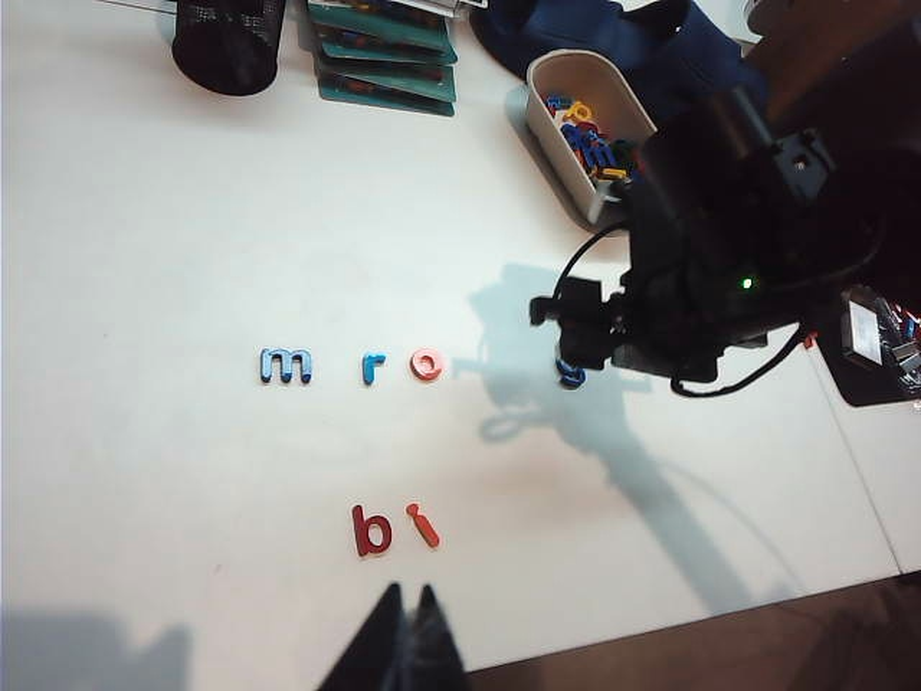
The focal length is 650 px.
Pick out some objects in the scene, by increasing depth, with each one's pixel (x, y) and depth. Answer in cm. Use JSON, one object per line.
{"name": "red letter b", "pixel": [364, 546], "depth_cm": 42.2}
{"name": "red letter i", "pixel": [426, 530], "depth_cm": 44.1}
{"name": "blue letter m", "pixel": [287, 357], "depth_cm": 46.0}
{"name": "colorful plastic letter", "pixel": [371, 360], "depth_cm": 48.1}
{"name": "colorful plastic letter", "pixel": [426, 364], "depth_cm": 50.0}
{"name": "black mesh cup", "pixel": [226, 46], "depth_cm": 53.0}
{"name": "green package", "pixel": [336, 43], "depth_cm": 58.1}
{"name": "green package", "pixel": [340, 88], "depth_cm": 59.6}
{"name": "colorful plastic letter", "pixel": [600, 156], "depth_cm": 65.3}
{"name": "colorful plastic letter", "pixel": [570, 133], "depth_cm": 66.2}
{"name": "beige plastic container", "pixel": [586, 77], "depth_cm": 67.4}
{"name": "colorful plastic letter", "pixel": [580, 113], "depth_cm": 68.6}

